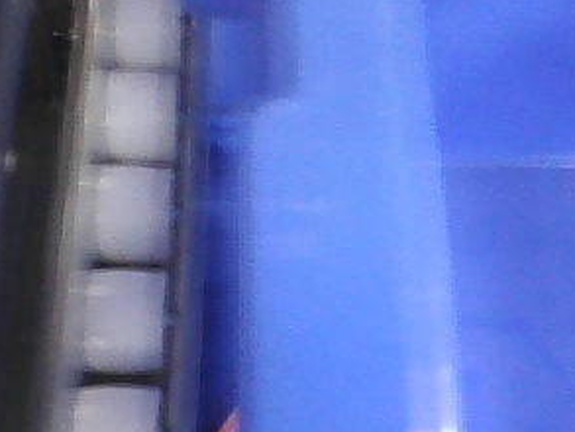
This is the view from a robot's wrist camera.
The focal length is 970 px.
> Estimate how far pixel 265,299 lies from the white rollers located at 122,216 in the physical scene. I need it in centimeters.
around 22.6 centimeters
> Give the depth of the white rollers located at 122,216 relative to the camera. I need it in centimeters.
around 32.1 centimeters
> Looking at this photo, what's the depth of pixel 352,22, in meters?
around 0.119 meters
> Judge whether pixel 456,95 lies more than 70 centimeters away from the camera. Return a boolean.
false
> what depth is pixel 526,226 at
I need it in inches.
around 11.9 inches
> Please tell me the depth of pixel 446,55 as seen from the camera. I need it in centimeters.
around 27.9 centimeters
